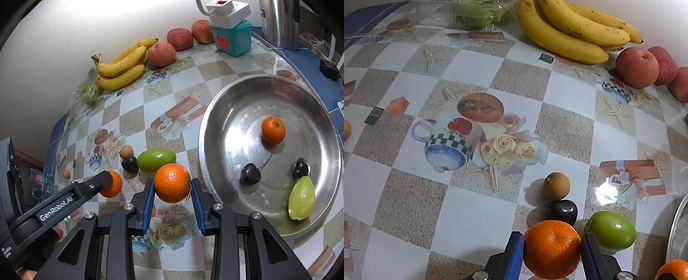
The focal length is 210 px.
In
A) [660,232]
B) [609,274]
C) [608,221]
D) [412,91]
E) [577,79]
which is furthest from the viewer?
[577,79]

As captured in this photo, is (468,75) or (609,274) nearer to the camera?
(609,274)

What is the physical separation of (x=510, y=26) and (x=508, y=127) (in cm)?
22.5

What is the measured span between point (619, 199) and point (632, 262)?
73mm

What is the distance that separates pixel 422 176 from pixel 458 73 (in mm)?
140

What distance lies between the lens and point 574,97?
25.8cm

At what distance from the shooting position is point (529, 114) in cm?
23.5

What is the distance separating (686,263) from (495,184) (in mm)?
184

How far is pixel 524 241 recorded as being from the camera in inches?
4.47

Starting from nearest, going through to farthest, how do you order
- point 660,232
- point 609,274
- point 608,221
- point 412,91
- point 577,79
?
point 609,274
point 608,221
point 660,232
point 412,91
point 577,79

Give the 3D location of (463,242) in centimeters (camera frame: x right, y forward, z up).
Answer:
(-4.9, 15.9, -8.5)

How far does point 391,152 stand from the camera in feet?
0.630

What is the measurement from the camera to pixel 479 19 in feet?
0.975

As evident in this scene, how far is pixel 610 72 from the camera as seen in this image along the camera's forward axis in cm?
31.5

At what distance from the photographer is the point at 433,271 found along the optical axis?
5.58 inches

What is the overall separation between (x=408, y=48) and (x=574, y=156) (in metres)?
0.295

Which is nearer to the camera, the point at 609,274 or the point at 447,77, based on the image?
the point at 609,274

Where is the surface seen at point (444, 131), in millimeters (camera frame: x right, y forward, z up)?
(-75, 211, 11)

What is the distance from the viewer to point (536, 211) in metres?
0.182

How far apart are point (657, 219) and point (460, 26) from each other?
0.423 meters

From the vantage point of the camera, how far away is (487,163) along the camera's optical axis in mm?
200

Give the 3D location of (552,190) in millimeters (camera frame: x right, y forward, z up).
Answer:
(32, 174, -44)
